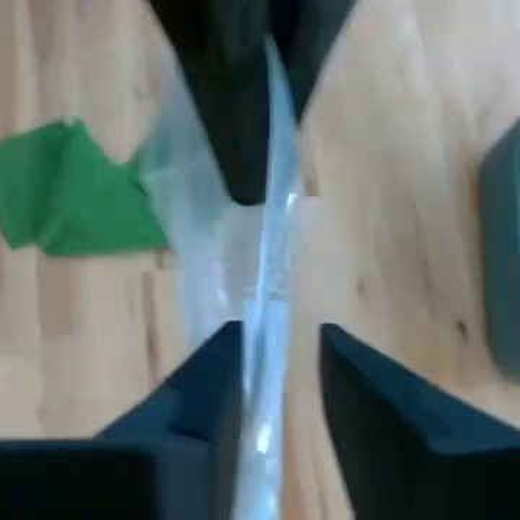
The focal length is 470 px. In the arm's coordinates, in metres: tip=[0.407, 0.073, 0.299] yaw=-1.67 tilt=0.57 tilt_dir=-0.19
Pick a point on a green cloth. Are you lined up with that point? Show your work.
Green cloth: at (65, 200)
Spot straight below the gripper: (231, 355)
Gap right in the image ≈ -0.146 m
Gap up in the image ≈ 0.129 m
Image right, in the arm's axes = (cos(yaw), sin(yaw)) = (cos(-1.67), sin(-1.67)) = (-0.099, -0.995)
Image up, in the arm's axes = (-sin(yaw), cos(yaw)) = (0.995, -0.099)
Move = gap right × image right + gap up × image up = -0.146 × (-0.099, -0.995) + 0.129 × (0.995, -0.099) = (0.143, 0.132) m
New position = tip + move = (0.407, 0.073) + (0.143, 0.132) = (0.550, 0.205) m
Distance to move = √(0.143² + 0.132²) = 0.195 m
Lined up (within 0.02 m)? 0.195 ≥ 0.02, so no
